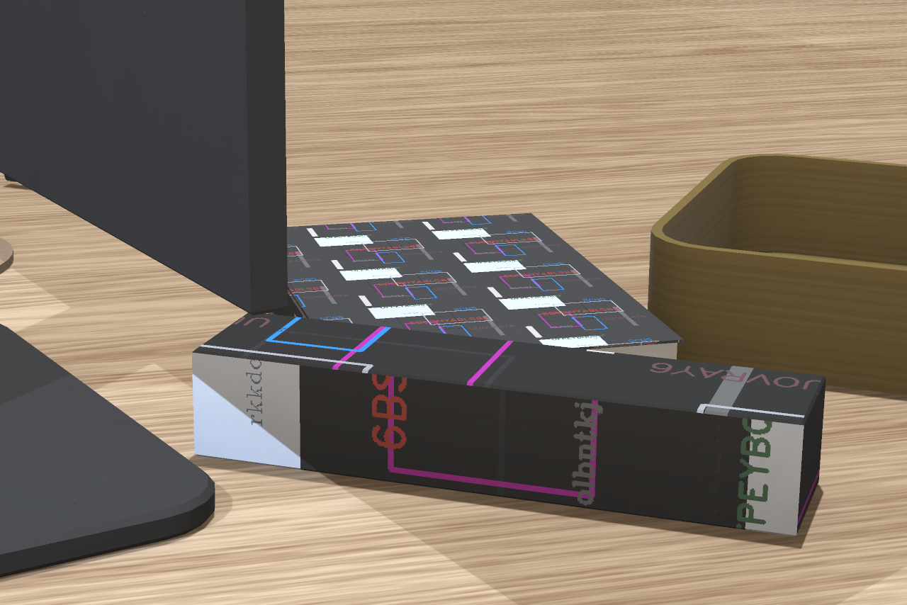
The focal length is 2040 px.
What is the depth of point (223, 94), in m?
0.39
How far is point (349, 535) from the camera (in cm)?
61.5
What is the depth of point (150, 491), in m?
0.62
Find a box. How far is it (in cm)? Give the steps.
Location: (514, 420)
Endpoints: (192, 387), (820, 457)
Size in the image = √((820 − 192)² + (457 − 387)²) = 632 px
Real size ≈ 20.3 cm
Distance from the camera = focal length × real size ÷ size in the image = 2040 × 20.3 ÷ 632 = 65.5 cm
